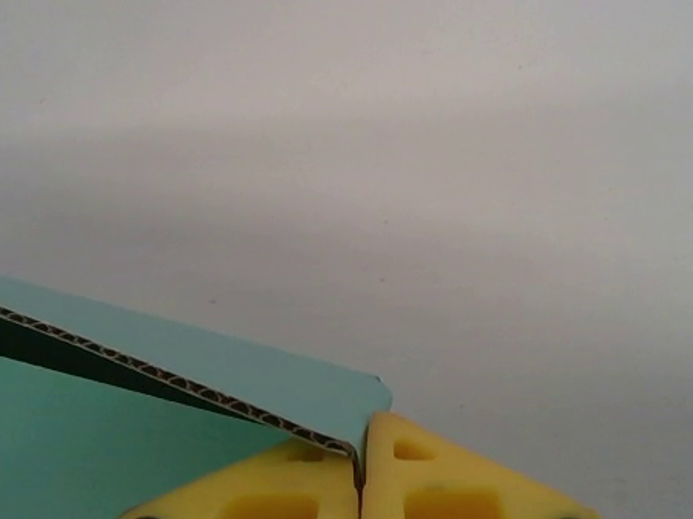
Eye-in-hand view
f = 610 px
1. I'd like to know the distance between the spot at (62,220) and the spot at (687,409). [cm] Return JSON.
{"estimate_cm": 25.1}
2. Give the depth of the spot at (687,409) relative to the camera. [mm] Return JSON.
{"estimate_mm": 198}
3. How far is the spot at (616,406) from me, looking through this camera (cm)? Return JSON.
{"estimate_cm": 20.1}
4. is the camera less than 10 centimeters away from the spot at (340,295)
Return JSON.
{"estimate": false}
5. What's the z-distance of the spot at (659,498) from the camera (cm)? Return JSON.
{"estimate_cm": 18.7}
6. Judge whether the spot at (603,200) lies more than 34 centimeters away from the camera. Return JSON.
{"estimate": false}
